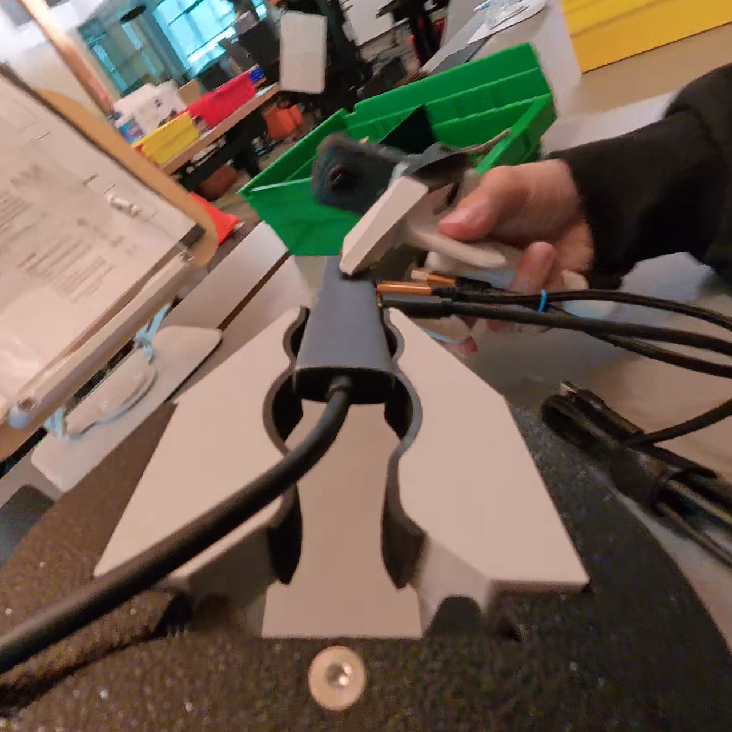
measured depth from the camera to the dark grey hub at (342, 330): 11.3 cm
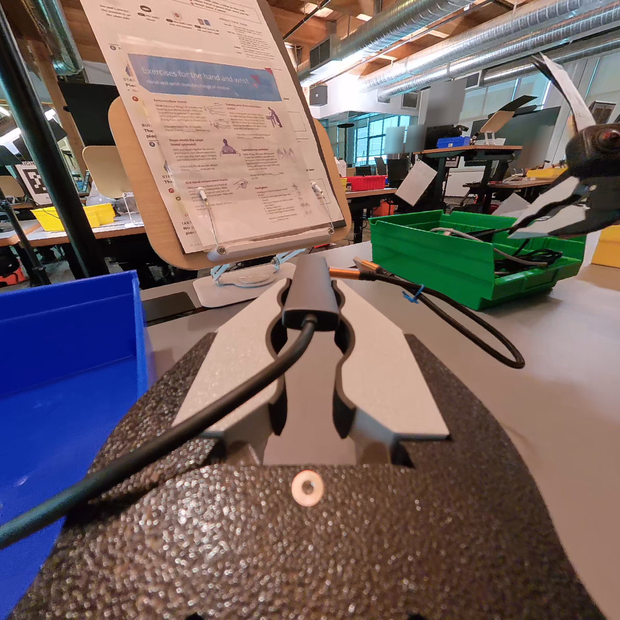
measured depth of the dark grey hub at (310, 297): 11.0 cm
